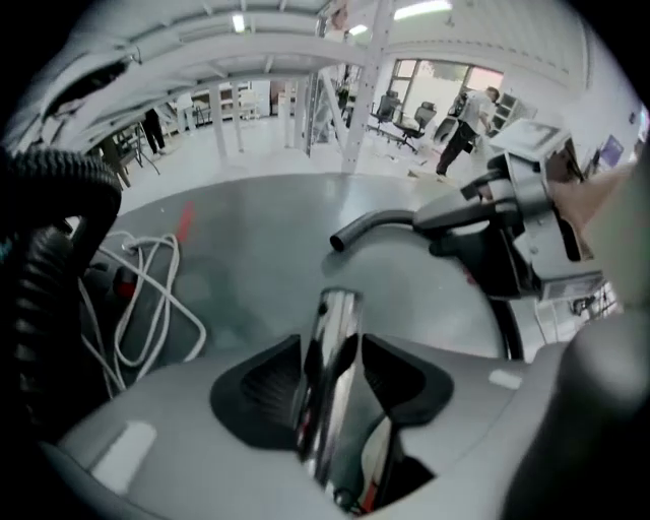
Has the surface at column 375, row 324 got more than 9 centimeters of space between it and the camera? Reply YES or NO. YES
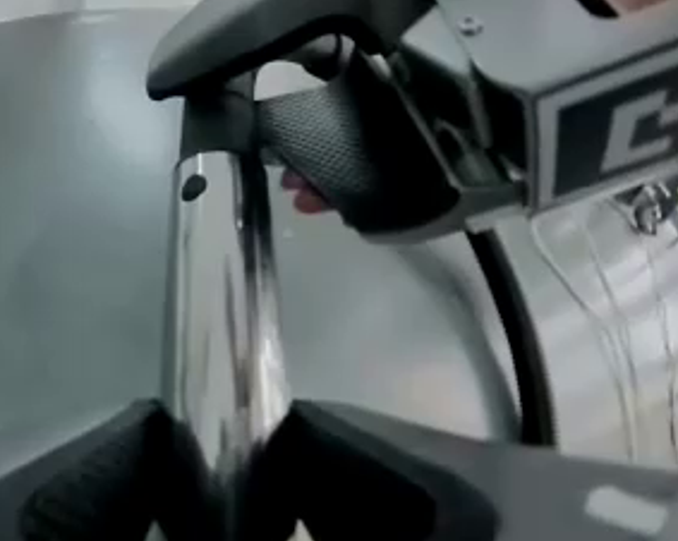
Has the surface at column 461, row 345 got more than 55 centimeters of space between it and the camera? Reply YES or NO. NO
